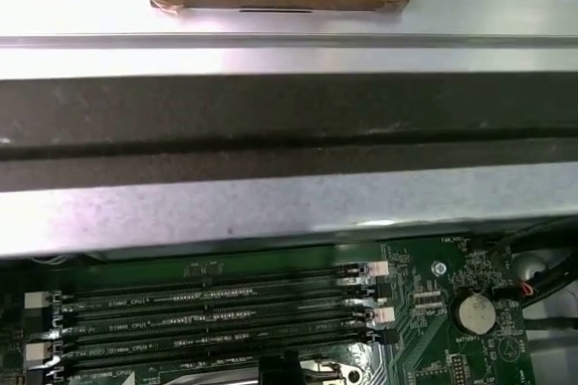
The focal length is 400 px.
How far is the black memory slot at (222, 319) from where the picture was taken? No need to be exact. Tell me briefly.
184 mm or so.
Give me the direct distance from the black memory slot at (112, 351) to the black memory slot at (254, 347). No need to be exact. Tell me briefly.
approx 64 mm
